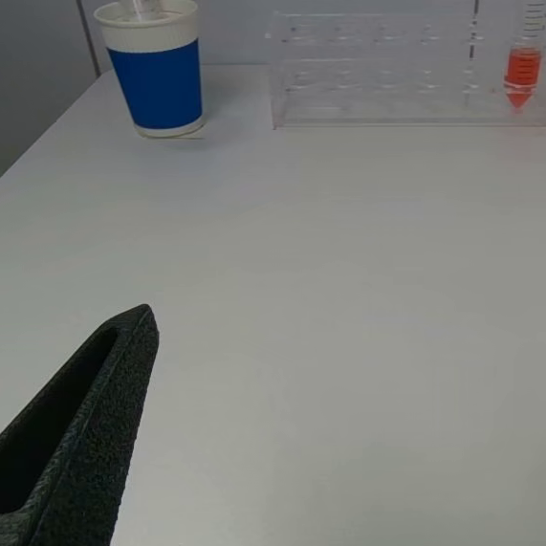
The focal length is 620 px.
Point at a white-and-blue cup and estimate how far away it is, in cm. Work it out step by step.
Position in the image: (152, 44)
Edge pixels: (116, 71), (199, 66)
Apparent size = √((199 - 116)² + (71 - 66)²) = 83 px
Real size ≈ 6.4 cm
Distance from the camera = focal length · real size / apparent size = 620 · 6.4 / 83 = 47.8 cm
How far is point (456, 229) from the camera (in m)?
0.398
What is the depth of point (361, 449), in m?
0.262
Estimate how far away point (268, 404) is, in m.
0.283
